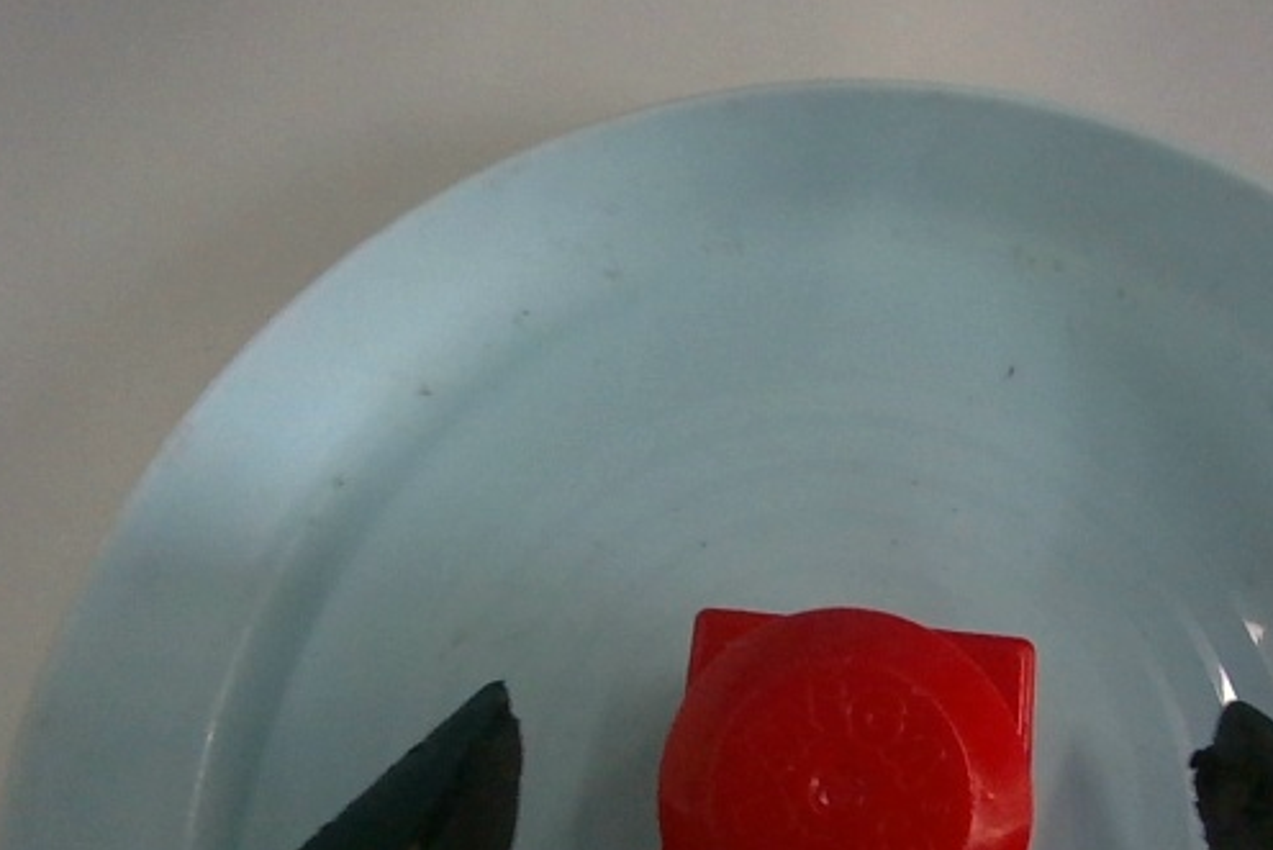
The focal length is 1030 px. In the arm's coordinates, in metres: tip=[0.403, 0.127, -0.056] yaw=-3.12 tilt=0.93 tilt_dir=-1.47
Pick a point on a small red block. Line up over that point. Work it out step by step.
Small red block: at (845, 761)
Spot straight below the gripper: (853, 715)
Offset right in the picture ≈ 0.000 m
Offset up in the picture ≈ -0.007 m
Picture right, in the arm's axes = (cos(yaw), sin(yaw)) = (cos(-3.12), sin(-3.12)) = (-1.000, -0.022)
Picture up, in the arm's axes = (-sin(yaw), cos(yaw)) = (0.022, -1.000)
Move = offset right × picture right + offset up × picture up = 0.000 × (-1.000, -0.022) + (-0.007) × (0.022, -1.000) = (0.000, 0.007) m
Goal = tip + move = (0.403, 0.127) + (0.000, 0.007) = (0.403, 0.134) m
Distance to move = √(0.000² + 0.007²) = 0.007 m
Already lined up (within 0.02 m)? 0.007 < 0.02, so yes
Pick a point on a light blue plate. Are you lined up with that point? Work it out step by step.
Light blue plate: at (948, 358)
Spot straight below the gripper: (853, 715)
Offset right in the picture ≈ 0.013 m
Offset up in the picture ≈ 0.053 m
Picture right, in the arm's axes = (cos(yaw), sin(yaw)) = (cos(-3.12), sin(-3.12)) = (-1.000, -0.022)
Picture up, in the arm's axes = (-sin(yaw), cos(yaw)) = (0.022, -1.000)
Move = offset right × picture right + offset up × picture up = 0.013 × (-1.000, -0.022) + 0.053 × (0.022, -1.000) = (-0.012, -0.053) m
Goal = tip + move = (0.403, 0.127) + (-0.012, -0.053) = (0.391, 0.074) m
Distance to move = √((-0.012)² + (-0.053)²) = 0.054 m
Lined up (within 0.02 m)? 0.054 ≥ 0.02, so no
